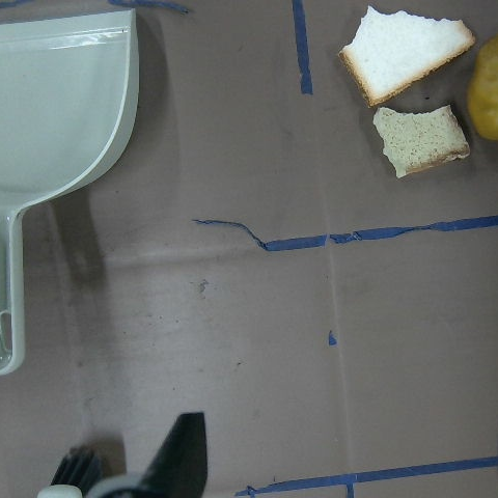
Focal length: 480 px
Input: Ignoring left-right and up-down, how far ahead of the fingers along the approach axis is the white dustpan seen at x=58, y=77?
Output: 293 mm.
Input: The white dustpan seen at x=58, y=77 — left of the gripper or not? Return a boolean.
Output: True
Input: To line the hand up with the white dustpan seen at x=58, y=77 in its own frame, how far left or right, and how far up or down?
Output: Left 244 mm and up 181 mm.
